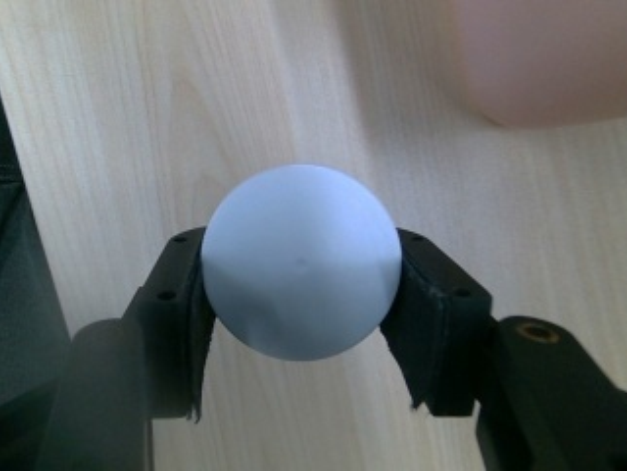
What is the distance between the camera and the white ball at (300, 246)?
8.2 cm
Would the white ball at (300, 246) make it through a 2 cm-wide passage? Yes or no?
no
